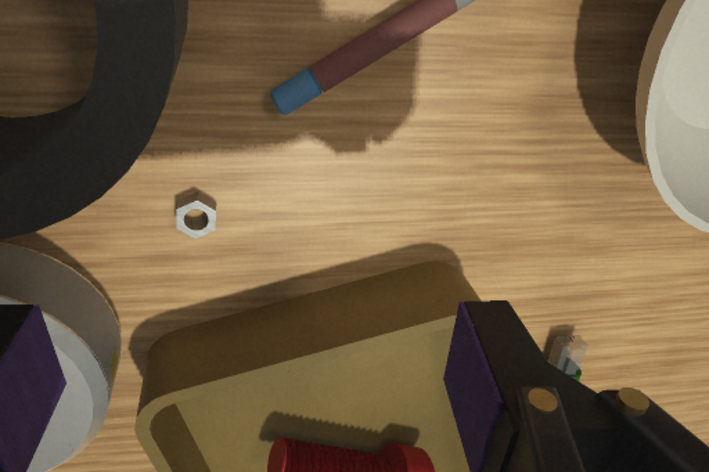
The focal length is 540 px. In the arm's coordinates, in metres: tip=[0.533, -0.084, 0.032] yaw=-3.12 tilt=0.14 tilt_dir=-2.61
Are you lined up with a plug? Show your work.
Plug: at (568, 355)
Where the gripper would land: (243, 190)
Gap right in the picture ≈ 0.136 m
Gap up in the picture ≈ -0.082 m
Picture right, in the arm's axes = (cos(yaw), sin(yaw)) = (cos(-3.12), sin(-3.12)) = (-1.000, -0.022)
Picture up, in the arm's axes = (-sin(yaw), cos(yaw)) = (0.022, -1.000)
Move = gap right × picture right + gap up × picture up = 0.136 × (-1.000, -0.022) + (-0.082) × (0.022, -1.000) = (-0.138, 0.079) m
New position = tip + move = (0.533, -0.084) + (-0.138, 0.079) = (0.395, -0.005) m
Distance to move = √((-0.138)² + 0.079²) = 0.159 m
Lined up (within 0.02 m)? 0.159 ≥ 0.02, so no
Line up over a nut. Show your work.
Nut: at (193, 224)
Where the gripper would land: (243, 190)
Gap right in the picture ≈ -0.017 m
Gap up in the picture ≈ -0.010 m
Picture right, in the arm's axes = (cos(yaw), sin(yaw)) = (cos(-3.12), sin(-3.12)) = (-1.000, -0.022)
Picture up, in the arm's axes = (-sin(yaw), cos(yaw)) = (0.022, -1.000)
Move = gap right × picture right + gap up × picture up = -0.017 × (-1.000, -0.022) + (-0.010) × (0.022, -1.000) = (0.017, 0.010) m
New position = tip + move = (0.533, -0.084) + (0.017, 0.010) = (0.550, -0.074) m
Distance to move = √(0.017² + 0.010²) = 0.01972 m
Already lined up (within 0.02 m)? 0.01972 < 0.02, so yes
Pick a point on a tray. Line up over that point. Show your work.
Tray: at (316, 407)
Where the gripper would land: (243, 190)
Gap right in the picture ≈ 0.027 m
Gap up in the picture ≈ -0.107 m
Picture right, in the arm's axes = (cos(yaw), sin(yaw)) = (cos(-3.12), sin(-3.12)) = (-1.000, -0.022)
Picture up, in the arm's axes = (-sin(yaw), cos(yaw)) = (0.022, -1.000)
Move = gap right × picture right + gap up × picture up = 0.027 × (-1.000, -0.022) + (-0.107) × (0.022, -1.000) = (-0.029, 0.106) m
New position = tip + move = (0.533, -0.084) + (-0.029, 0.106) = (0.504, 0.022) m
Distance to move = √((-0.029)² + 0.106²) = 0.110 m
Already lined up (within 0.02 m)? 0.110 ≥ 0.02, so no
